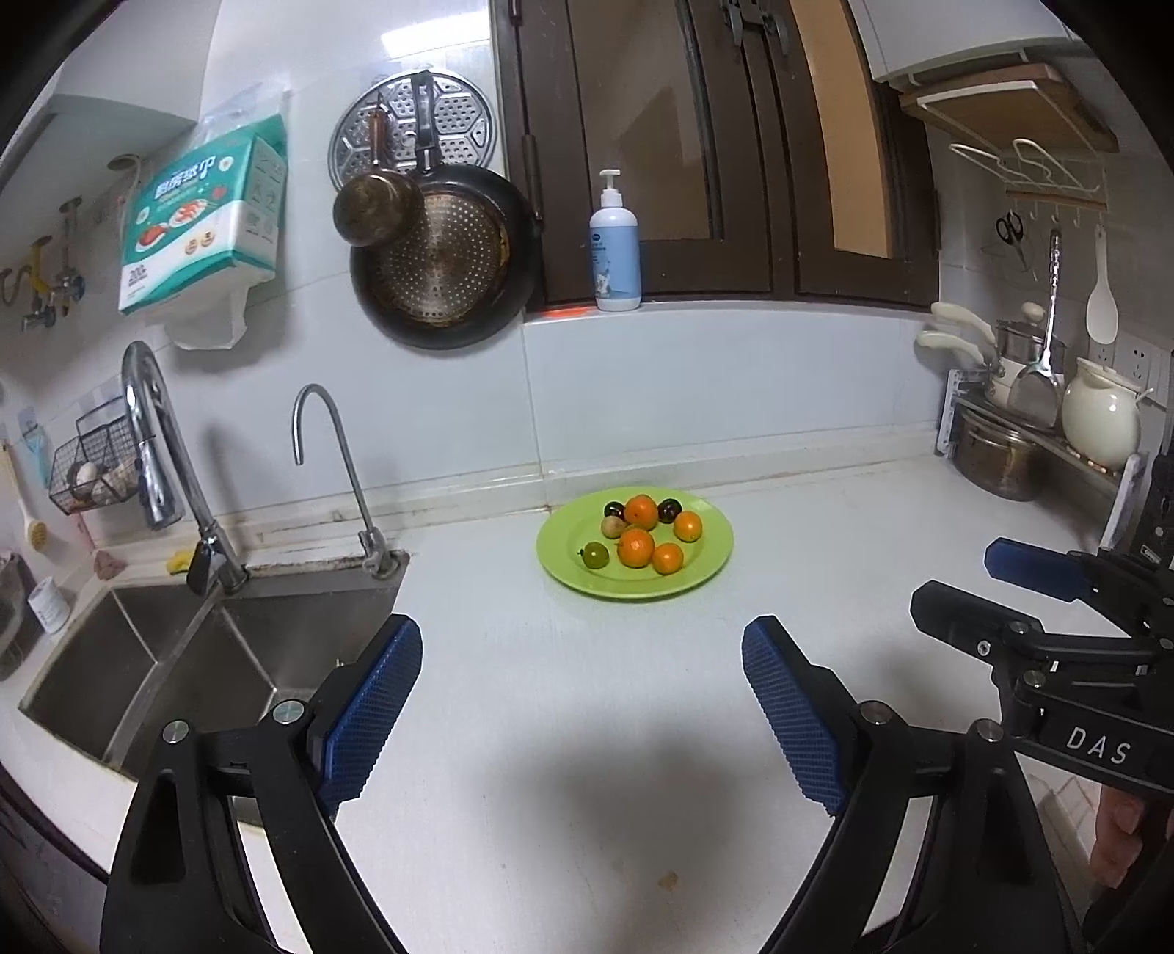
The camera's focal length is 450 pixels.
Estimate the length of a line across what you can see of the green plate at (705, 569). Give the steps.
True size: about 21.7 cm
Opposite edges: (536, 543), (734, 543)
Size in pixels = 734 - 536 = 198 px
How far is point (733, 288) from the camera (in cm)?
57.2
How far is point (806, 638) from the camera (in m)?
0.353
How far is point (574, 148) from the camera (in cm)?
46.2
